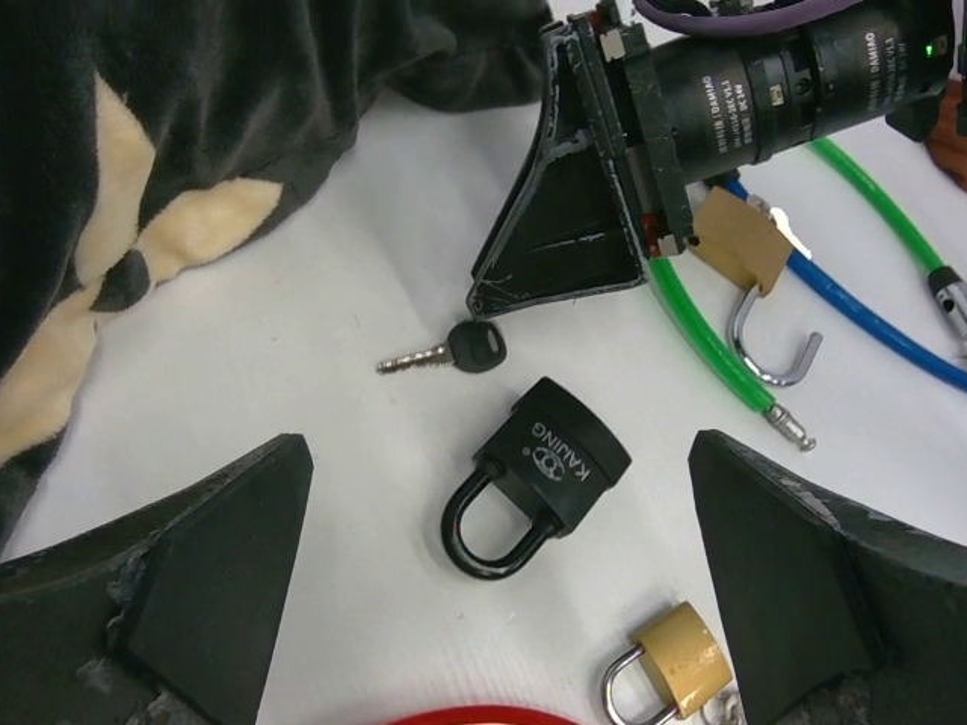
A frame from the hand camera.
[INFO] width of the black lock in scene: 5.1 centimeters
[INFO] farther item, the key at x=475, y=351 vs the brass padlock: the key
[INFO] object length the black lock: 8.8 centimeters
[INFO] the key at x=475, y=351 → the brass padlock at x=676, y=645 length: 15.7 centimeters
